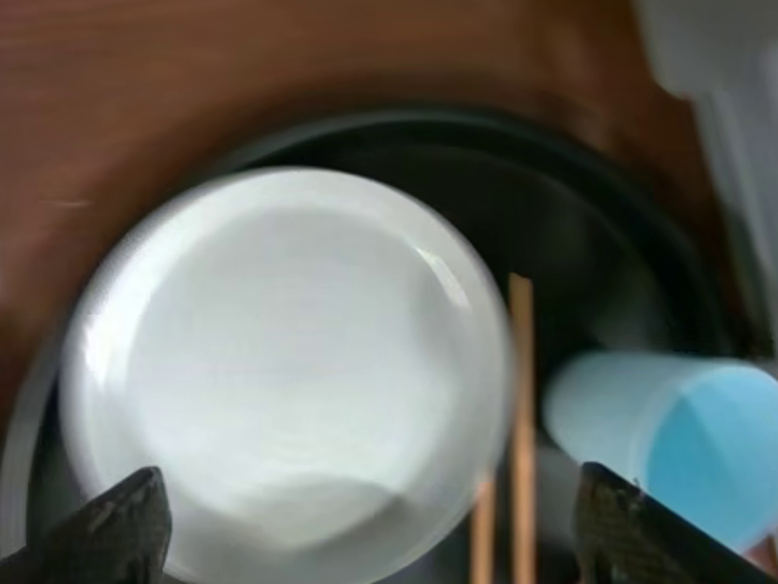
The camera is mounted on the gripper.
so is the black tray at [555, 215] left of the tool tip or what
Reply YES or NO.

NO

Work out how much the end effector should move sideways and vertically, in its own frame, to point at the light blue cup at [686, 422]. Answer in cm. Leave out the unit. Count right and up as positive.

[14.0, -9.0]

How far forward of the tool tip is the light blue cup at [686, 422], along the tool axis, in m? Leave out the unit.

0.132

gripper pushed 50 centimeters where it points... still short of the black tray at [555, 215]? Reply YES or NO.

NO

